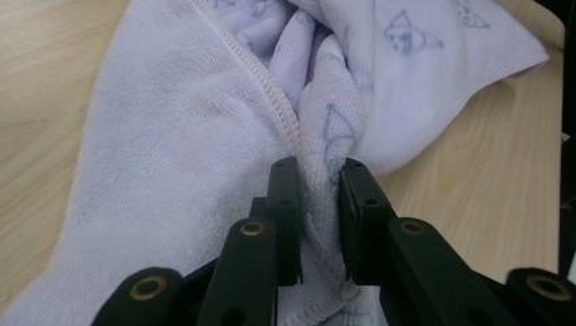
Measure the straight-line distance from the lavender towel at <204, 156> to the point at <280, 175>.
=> about 1.3 inches
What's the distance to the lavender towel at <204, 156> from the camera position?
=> about 4.2 inches
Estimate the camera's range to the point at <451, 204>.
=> about 6.3 inches
